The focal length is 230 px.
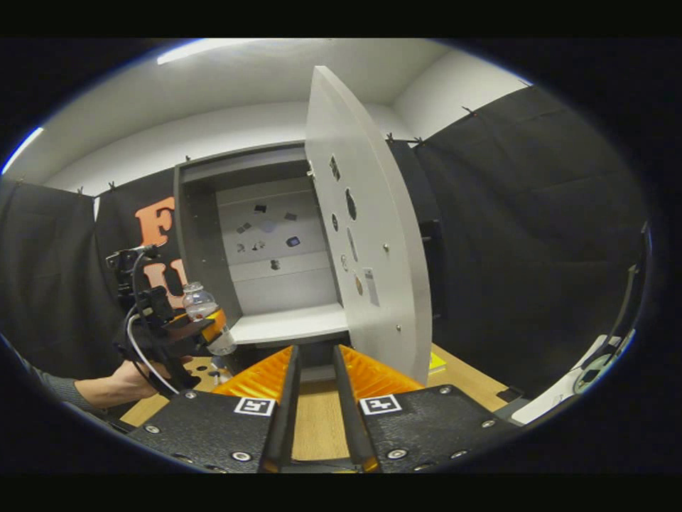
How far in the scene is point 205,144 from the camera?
1.446 metres

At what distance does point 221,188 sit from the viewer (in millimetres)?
710

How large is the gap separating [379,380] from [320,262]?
0.804 m

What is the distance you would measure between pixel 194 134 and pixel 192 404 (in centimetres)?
224.1

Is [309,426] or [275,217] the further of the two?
[275,217]

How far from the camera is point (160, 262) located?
876 millimetres

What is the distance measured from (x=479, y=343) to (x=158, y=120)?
10.515 feet

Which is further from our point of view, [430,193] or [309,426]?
[430,193]

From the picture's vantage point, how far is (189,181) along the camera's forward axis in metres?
0.503

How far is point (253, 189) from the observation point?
0.813 meters

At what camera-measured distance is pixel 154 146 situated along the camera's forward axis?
130.1 cm

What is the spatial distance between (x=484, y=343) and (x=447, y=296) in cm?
37.4

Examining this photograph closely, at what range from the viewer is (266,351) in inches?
33.96

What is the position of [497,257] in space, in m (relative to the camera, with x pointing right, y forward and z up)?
(0.745, 0.884, -0.003)

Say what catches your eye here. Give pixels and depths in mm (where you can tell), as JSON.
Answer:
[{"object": "cabinet", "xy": [254, 235], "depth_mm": 822}, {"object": "wooden table", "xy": [318, 419], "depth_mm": 529}, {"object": "open door", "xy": [376, 235]}]

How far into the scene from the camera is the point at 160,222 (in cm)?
88.1

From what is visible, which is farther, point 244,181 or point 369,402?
point 244,181

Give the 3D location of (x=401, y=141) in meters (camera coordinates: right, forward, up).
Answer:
(0.390, 1.197, 0.788)
